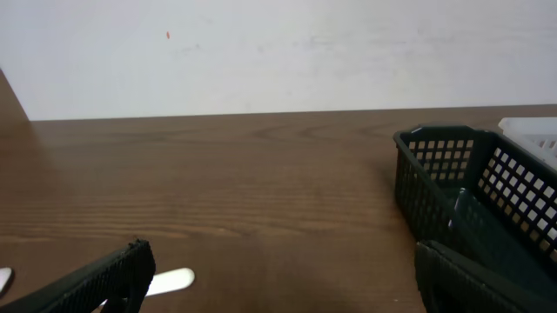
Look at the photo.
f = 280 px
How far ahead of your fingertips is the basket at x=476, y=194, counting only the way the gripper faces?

0.228m.

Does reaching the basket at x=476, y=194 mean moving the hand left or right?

Right.

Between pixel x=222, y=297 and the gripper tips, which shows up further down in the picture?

Pixel x=222, y=297.

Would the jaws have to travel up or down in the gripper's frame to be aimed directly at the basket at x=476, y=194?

Down.

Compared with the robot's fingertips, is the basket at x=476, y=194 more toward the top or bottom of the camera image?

Top.

